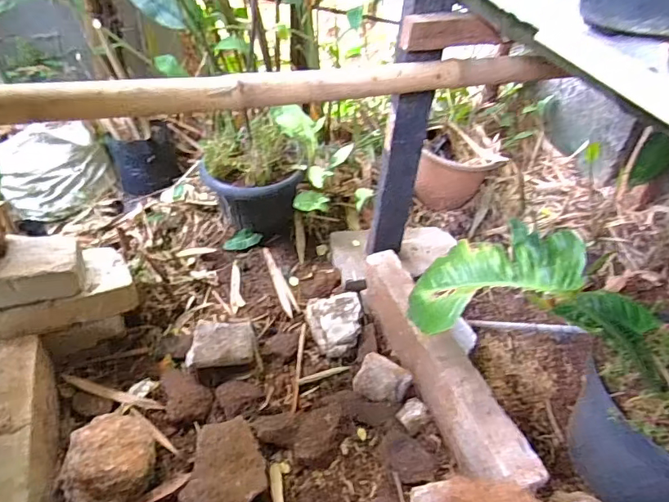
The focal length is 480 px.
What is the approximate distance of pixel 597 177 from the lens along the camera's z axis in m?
1.610

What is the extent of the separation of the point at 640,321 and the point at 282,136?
0.936 meters

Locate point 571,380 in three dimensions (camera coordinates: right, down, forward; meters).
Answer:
(0.564, 0.309, 1.154)

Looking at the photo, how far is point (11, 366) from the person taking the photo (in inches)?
34.52

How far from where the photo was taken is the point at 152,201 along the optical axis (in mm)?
1420

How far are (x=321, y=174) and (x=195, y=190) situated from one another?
413mm

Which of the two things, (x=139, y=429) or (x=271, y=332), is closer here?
(x=139, y=429)

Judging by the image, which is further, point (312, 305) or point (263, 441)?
point (312, 305)

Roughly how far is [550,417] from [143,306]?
0.971 meters

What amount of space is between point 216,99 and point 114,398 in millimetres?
641

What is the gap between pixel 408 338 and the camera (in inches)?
41.47

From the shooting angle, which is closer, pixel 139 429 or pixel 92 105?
pixel 92 105

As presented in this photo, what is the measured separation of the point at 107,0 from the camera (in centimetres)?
148.1

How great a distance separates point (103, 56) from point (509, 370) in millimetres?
1375

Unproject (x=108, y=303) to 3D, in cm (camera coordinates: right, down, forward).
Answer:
(-46.9, 10.9, 100.5)

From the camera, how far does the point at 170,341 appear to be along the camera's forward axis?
44.23 inches

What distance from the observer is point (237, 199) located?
1238mm

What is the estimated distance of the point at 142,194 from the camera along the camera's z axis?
1.460 m

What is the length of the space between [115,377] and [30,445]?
284 millimetres

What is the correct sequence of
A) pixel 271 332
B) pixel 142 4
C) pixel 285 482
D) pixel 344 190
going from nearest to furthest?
pixel 285 482 → pixel 271 332 → pixel 142 4 → pixel 344 190

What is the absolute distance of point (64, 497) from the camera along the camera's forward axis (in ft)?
2.759

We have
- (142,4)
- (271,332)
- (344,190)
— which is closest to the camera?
(271,332)

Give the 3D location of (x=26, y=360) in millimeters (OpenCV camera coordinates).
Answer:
(-565, 200, 889)
